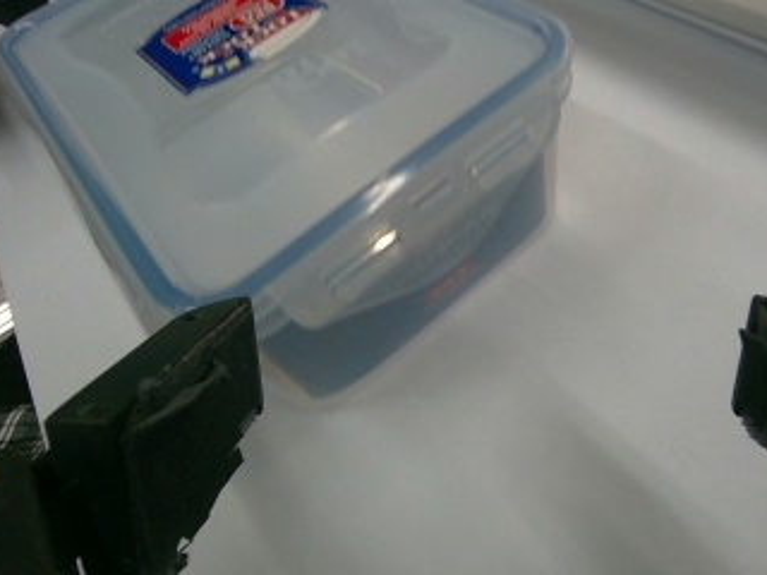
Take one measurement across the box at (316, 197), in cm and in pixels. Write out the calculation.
True size ≈ 14.8 cm
Endpoints: (77, 197), (547, 197)
Size in the image = 547 - 77 = 470 px
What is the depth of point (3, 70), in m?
0.181
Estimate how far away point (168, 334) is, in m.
0.075
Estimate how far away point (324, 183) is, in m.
0.122
